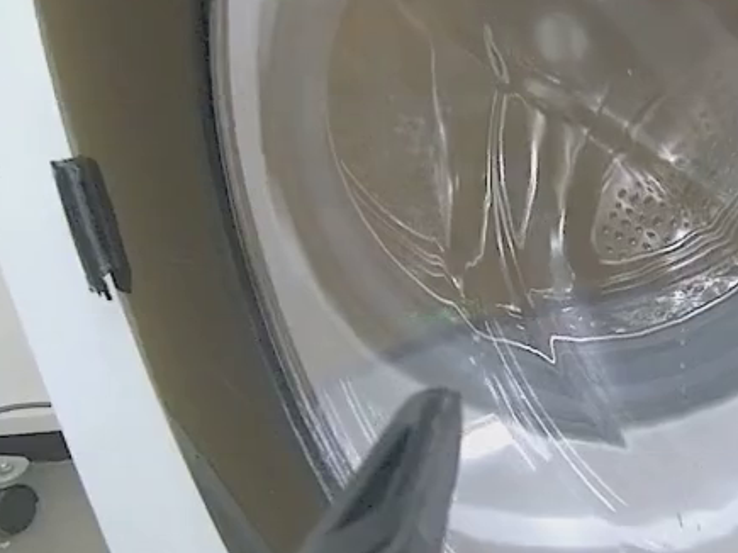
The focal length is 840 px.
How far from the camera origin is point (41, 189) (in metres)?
0.45

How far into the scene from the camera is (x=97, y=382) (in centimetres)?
49.4

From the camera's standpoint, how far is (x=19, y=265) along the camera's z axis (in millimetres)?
473

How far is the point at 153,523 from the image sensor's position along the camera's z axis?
1.726ft
